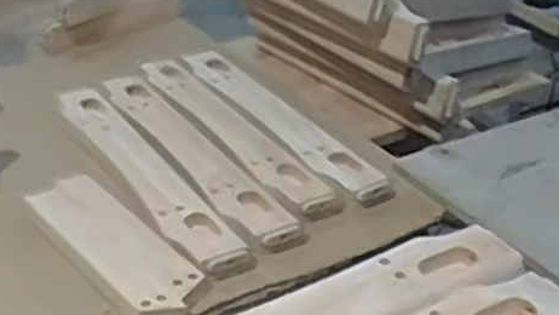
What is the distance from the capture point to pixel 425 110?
4.045 ft

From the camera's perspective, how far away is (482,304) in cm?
65.7

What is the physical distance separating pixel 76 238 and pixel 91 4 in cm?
74.7

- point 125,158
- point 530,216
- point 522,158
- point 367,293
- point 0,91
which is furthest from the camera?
point 0,91

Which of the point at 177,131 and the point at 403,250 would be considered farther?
the point at 177,131

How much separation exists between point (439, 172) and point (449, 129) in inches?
17.26

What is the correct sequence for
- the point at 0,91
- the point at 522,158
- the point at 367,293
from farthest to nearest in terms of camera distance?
the point at 0,91
the point at 522,158
the point at 367,293

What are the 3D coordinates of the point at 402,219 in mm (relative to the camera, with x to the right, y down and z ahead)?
(150, 76, 998)

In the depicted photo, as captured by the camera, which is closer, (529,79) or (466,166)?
(466,166)

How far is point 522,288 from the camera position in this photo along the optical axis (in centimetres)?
67.9

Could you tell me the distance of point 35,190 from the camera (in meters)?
1.066

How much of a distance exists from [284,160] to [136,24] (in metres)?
0.795

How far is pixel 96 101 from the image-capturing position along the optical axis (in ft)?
4.197

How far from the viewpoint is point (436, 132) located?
4.161 ft

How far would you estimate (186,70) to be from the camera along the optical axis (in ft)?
4.560

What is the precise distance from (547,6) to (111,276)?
1692mm

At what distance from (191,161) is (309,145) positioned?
0.531ft

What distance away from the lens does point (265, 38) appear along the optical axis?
1512 millimetres

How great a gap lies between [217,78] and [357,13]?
0.283 metres

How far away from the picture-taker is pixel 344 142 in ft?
3.737

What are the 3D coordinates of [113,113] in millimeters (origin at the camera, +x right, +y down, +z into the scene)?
(-248, -66, 1245)

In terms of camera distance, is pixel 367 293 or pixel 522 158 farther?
pixel 522 158

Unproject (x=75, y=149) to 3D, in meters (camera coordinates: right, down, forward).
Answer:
(-0.281, -0.011, 1.152)
